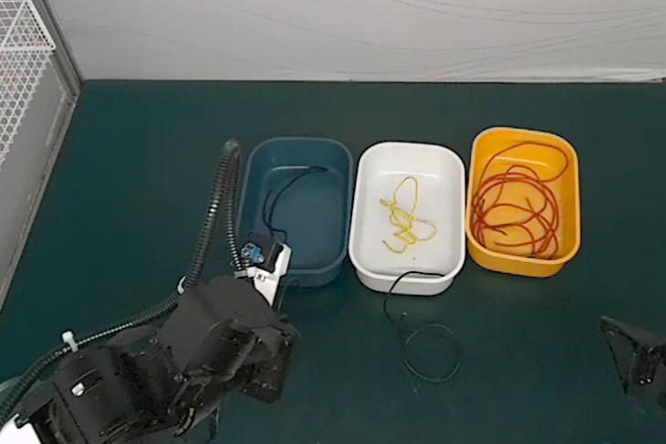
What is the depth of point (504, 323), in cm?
94.2
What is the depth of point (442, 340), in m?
0.899
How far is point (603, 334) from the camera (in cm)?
67.1
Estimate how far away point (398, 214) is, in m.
1.004
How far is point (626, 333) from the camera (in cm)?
63.0
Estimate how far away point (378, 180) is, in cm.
106.4
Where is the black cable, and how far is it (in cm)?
(314, 166), 110.0 cm
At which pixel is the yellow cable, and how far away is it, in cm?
(402, 208), 101.9 cm
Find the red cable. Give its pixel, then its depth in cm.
(515, 203), 106.8 cm
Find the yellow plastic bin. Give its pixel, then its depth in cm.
(524, 184), 109.8 cm
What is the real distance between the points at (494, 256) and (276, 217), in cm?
34.2
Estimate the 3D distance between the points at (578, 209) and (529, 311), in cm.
16.5
